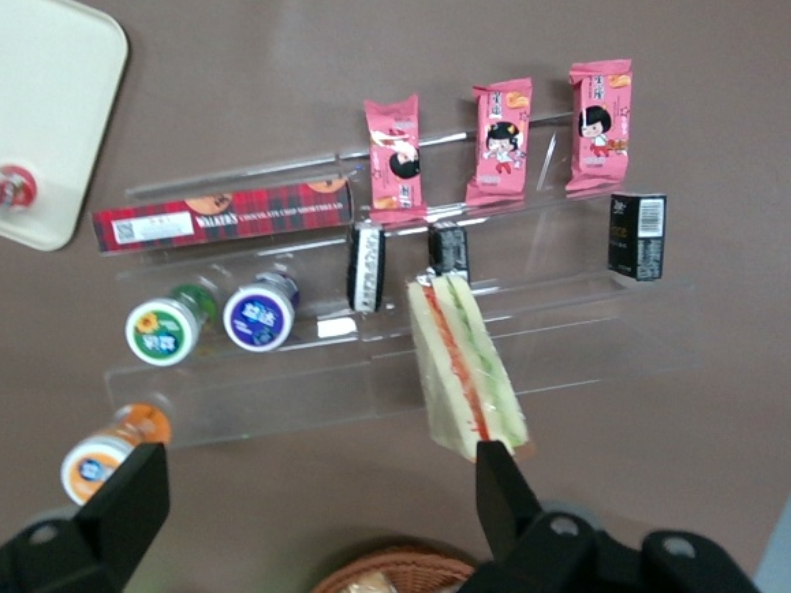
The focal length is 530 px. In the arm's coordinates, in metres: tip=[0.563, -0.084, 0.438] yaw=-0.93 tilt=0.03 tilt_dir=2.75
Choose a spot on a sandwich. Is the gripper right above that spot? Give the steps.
Sandwich: at (473, 407)
Spot straight below the gripper: (359, 277)
Gap right in the picture ≈ 0.081 m
Gap up in the picture ≈ -0.079 m
Picture right, in the arm's axes = (cos(yaw), sin(yaw)) = (cos(-0.93), sin(-0.93)) = (0.598, -0.802)
Picture up, in the arm's axes = (-sin(yaw), cos(yaw)) = (0.802, 0.598)
Move = gap right * picture right + gap up * picture up = 0.081 * (0.598, -0.802) + (-0.079) * (0.802, 0.598) = (-0.015, -0.112) m
Goal = tip + move = (0.563, -0.084) + (-0.015, -0.112) = (0.548, -0.196) m
Length of the move = sqrt((-0.015)^2 + (-0.112)^2) = 0.113 m
Lined up (within 0.02 m)? 0.113 >= 0.02, so no
